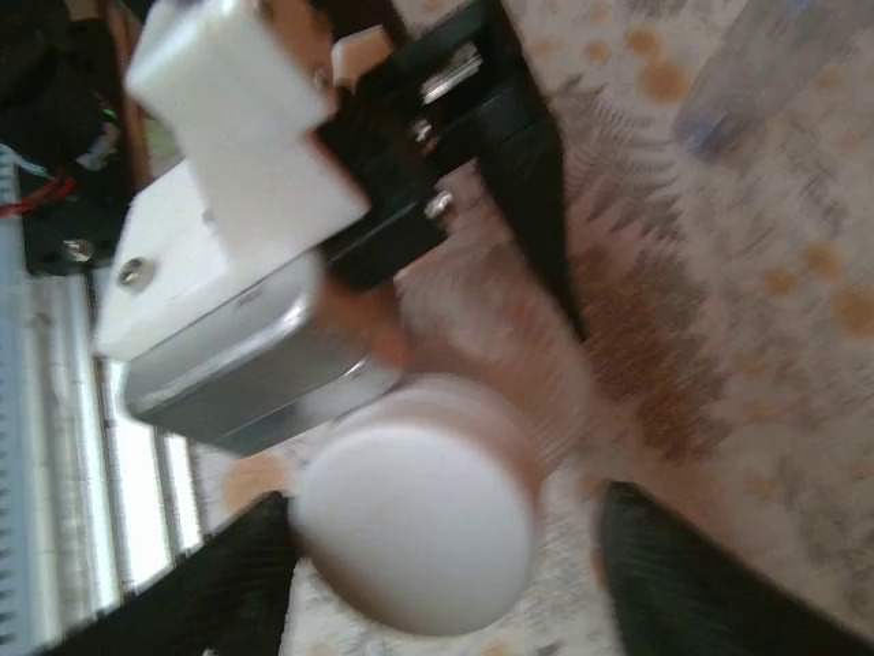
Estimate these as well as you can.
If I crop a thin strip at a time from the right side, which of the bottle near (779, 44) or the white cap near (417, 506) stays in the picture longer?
the white cap

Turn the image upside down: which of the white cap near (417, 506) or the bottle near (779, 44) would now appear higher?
the white cap

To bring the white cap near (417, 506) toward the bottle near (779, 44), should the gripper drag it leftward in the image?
no

